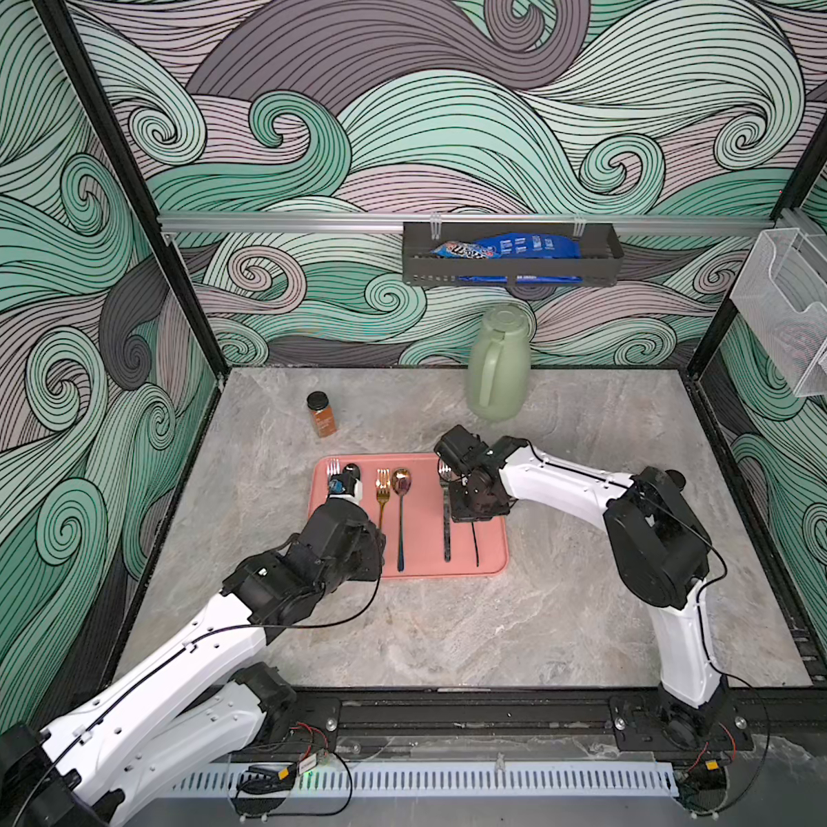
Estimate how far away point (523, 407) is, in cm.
115.6
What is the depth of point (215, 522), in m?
0.97
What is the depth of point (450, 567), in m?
0.91
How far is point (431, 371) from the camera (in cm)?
126.9
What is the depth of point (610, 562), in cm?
91.8
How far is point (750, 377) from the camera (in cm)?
107.9
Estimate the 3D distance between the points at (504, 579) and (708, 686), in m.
0.36
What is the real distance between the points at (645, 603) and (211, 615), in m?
0.46
